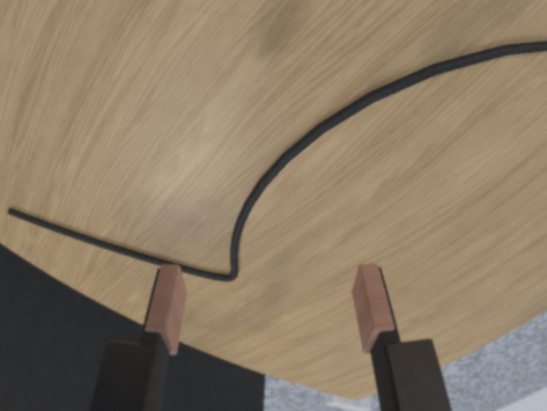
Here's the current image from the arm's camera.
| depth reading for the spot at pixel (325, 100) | 18.8 centimetres |
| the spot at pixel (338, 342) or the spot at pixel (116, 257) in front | the spot at pixel (116, 257) |
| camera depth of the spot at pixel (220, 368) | 67.6 centimetres |
